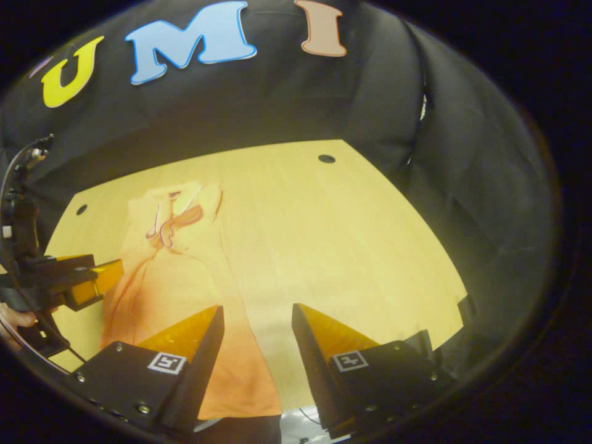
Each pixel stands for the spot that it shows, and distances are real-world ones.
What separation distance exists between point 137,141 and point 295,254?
0.624m

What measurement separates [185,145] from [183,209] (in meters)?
0.299

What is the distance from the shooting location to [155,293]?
0.833ft

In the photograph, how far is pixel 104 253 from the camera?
279 mm

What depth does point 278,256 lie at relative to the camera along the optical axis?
1.109 feet

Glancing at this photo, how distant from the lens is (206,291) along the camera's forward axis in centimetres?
27.4

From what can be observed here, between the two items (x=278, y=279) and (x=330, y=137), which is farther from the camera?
(x=330, y=137)

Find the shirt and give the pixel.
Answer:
(170, 272)

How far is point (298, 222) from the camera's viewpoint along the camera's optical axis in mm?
401

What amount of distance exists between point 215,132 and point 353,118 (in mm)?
478

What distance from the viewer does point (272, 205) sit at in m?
0.437

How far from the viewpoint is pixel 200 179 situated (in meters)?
0.489

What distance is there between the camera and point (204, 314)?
0.367 feet

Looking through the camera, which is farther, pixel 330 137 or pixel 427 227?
pixel 330 137

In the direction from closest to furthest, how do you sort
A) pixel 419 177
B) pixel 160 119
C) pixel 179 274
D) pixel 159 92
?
pixel 179 274 → pixel 159 92 → pixel 160 119 → pixel 419 177

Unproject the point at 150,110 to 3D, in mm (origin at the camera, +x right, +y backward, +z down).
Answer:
(-400, -371, -389)

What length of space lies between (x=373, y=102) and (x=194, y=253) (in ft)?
2.410

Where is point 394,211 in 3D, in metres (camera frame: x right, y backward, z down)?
(0.238, -0.429, -0.028)
